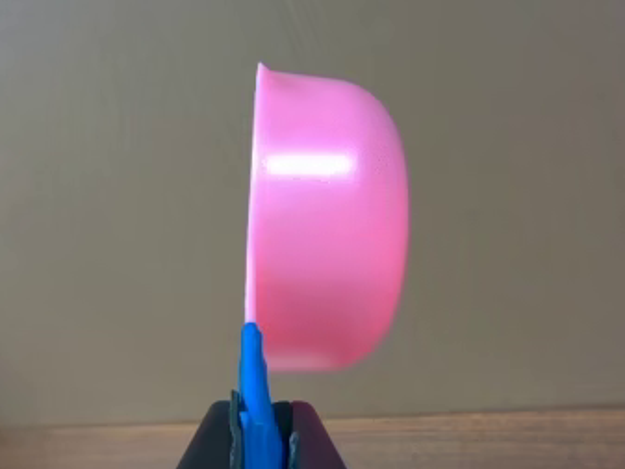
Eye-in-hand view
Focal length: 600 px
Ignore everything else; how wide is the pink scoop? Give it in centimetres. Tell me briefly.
3.1 centimetres or so.
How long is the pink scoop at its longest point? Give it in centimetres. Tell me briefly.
Maybe 6.2 centimetres.
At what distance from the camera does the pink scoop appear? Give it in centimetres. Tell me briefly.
Close to 11.6 centimetres.
